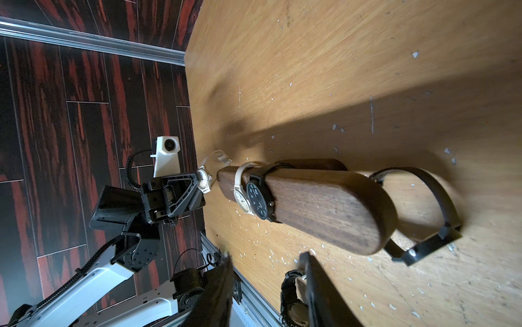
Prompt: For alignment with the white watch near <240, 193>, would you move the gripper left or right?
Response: left

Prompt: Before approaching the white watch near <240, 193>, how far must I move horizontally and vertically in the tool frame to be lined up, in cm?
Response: left: 2.9, down: 3.7

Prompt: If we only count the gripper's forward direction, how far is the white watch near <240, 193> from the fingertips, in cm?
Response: 11.1

